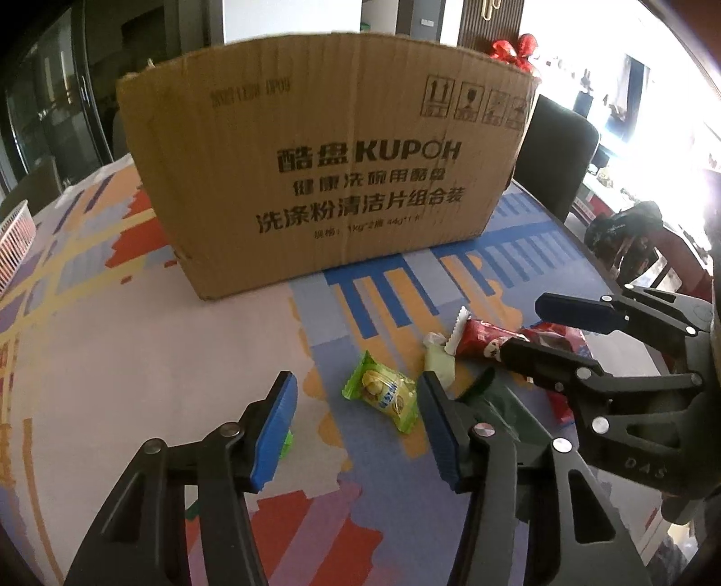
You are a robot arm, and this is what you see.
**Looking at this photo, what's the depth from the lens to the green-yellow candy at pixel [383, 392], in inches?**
5.2 inches

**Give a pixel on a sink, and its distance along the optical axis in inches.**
No sink in view, so I can't say.

